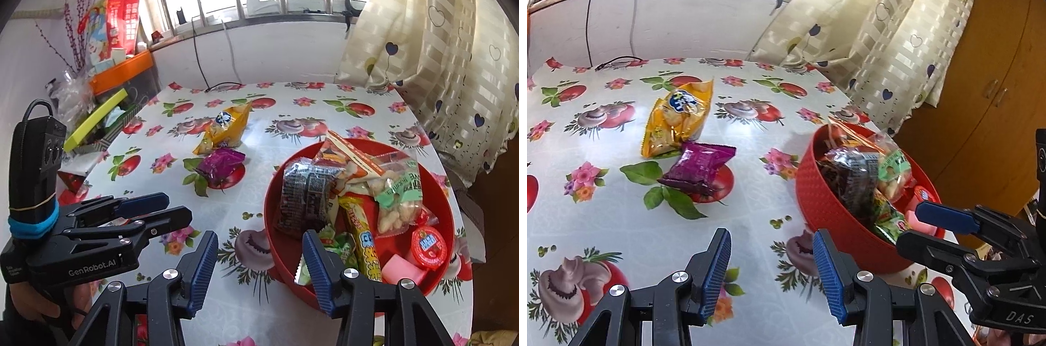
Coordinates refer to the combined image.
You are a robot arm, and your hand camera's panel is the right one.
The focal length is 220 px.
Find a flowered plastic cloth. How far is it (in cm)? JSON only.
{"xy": [592, 225], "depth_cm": 15.3}
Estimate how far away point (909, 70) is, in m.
0.656
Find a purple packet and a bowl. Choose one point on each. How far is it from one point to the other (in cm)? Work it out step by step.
Purple packet: at (700, 168), depth ≈ 20.1 cm
Bowl: at (828, 211), depth ≈ 19.7 cm
Offset across the image ≈ 12.7 cm
Depth offset = 20.1 − 19.7 = 0.4 cm
Distance = √(offset across the image² + depth offset²) = √(12.7² + 0.4²) = 12.7 cm
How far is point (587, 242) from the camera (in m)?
0.141
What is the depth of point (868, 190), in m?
0.201
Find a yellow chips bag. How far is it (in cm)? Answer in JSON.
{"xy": [678, 118], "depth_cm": 22.2}
